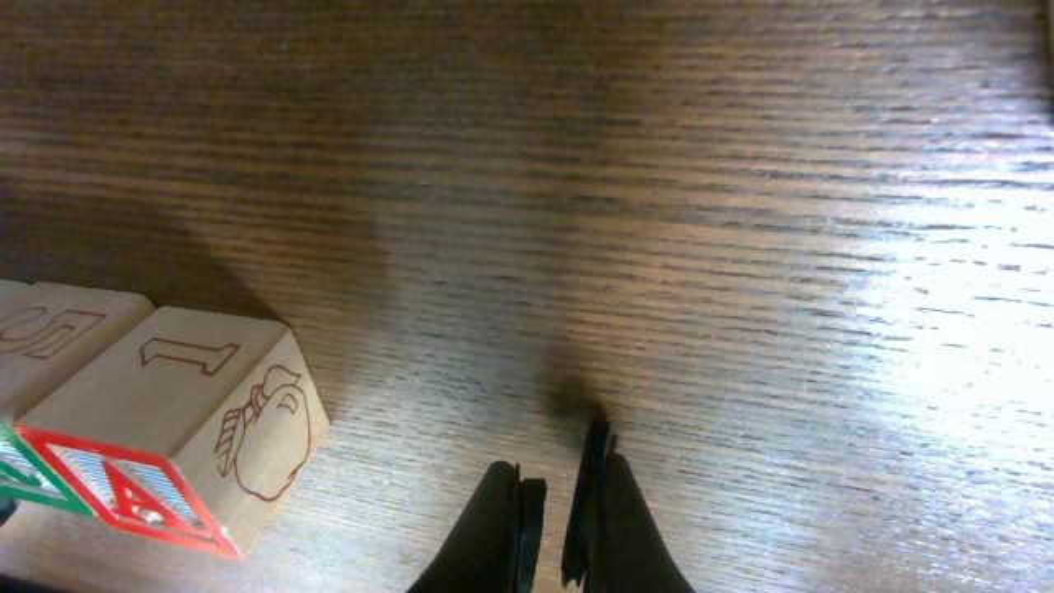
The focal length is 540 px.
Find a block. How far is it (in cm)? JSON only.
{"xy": [181, 429], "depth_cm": 8.0}
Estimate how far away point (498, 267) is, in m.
0.079
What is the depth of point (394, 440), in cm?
11.4
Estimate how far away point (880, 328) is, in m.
0.070
